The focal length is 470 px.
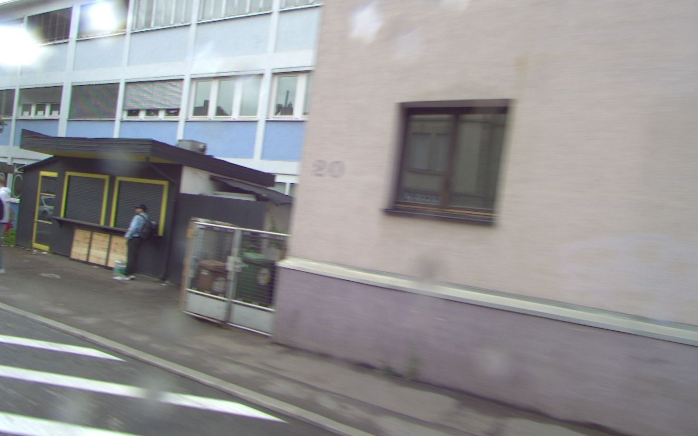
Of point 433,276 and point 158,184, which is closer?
point 433,276

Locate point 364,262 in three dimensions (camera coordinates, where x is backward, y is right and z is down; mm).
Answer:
(-6031, 200, 547)

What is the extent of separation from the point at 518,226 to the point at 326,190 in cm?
252

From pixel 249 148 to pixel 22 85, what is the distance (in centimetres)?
1475

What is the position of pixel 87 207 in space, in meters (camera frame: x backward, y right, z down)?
(-12.41, -6.95, -0.26)

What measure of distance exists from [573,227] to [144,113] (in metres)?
17.0

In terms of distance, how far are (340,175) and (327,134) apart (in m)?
0.61

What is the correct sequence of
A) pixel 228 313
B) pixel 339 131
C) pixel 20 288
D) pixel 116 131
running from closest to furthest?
pixel 339 131 → pixel 228 313 → pixel 20 288 → pixel 116 131

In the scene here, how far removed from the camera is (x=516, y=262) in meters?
5.12

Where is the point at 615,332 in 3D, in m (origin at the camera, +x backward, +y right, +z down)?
(-4.53, 2.58, 1.07)

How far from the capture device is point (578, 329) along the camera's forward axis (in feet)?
15.3

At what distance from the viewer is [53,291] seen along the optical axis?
837cm

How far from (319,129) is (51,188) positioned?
1243 centimetres

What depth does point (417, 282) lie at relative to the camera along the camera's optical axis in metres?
5.61

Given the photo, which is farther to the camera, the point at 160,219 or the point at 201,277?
the point at 160,219

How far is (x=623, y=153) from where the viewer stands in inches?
188

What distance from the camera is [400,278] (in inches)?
225

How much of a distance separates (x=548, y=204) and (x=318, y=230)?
2.88 m

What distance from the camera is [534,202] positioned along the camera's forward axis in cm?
513

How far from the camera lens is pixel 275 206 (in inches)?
444

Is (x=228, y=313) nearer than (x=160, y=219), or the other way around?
(x=228, y=313)

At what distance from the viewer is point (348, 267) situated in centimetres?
612

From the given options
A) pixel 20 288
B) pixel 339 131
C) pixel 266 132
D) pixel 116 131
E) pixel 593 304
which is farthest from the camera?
pixel 116 131
